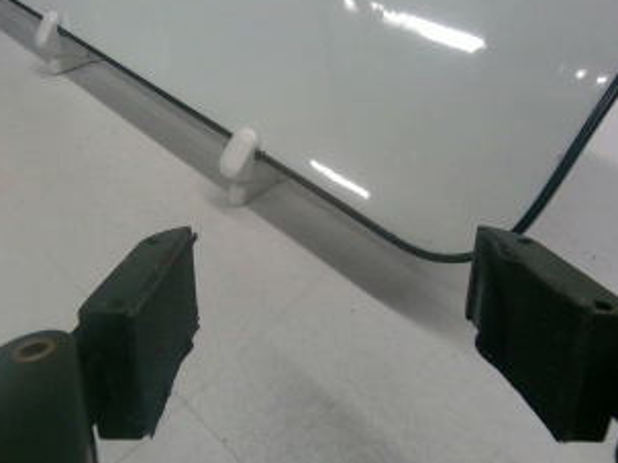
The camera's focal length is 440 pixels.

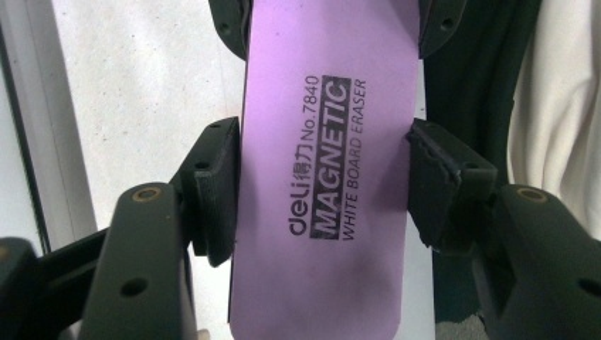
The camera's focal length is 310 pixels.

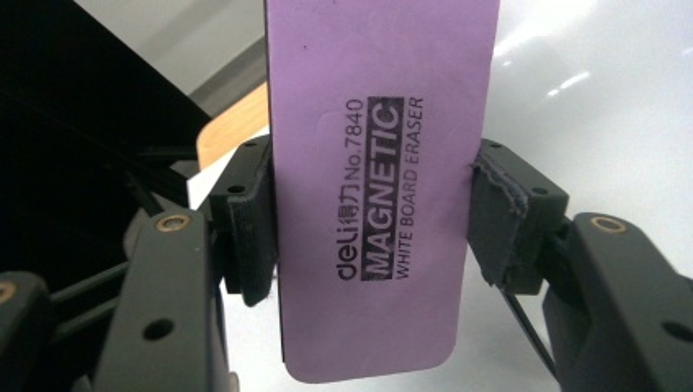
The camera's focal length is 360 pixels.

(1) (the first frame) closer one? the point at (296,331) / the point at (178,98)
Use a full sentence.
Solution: When the point at (296,331) and the point at (178,98) are compared by distance to the camera, the closer is the point at (296,331).
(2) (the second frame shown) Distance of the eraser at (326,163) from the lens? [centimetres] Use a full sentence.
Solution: The camera is separated from the eraser at (326,163) by 8.6cm.
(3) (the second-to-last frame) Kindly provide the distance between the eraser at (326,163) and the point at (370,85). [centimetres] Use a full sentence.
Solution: In the real scene, the eraser at (326,163) and the point at (370,85) are separated by 2.5cm, point to point.
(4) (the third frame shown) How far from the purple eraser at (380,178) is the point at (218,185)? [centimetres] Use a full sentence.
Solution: The real-world distance between the point at (218,185) and the purple eraser at (380,178) is approximately 4.1cm.
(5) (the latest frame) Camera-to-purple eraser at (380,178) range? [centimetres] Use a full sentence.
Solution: The purple eraser at (380,178) is at a depth of 9.6cm.
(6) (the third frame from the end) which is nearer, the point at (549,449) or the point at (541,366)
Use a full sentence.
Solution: Between the point at (549,449) and the point at (541,366), the lens is nearest to the point at (541,366).
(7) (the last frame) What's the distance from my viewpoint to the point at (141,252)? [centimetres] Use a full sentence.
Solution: The range from the camera to the point at (141,252) is 6.6cm.
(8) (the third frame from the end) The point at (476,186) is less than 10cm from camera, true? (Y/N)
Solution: N
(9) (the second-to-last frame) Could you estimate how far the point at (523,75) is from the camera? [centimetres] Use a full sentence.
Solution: Seen from the camera, the point at (523,75) lies at a depth of 23.3cm.
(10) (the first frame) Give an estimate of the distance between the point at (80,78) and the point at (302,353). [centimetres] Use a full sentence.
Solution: The point at (80,78) and the point at (302,353) are 22.9cm apart.
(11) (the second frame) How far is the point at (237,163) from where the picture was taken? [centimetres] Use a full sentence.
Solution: The distance between the lens and the point at (237,163) is 9.0cm.
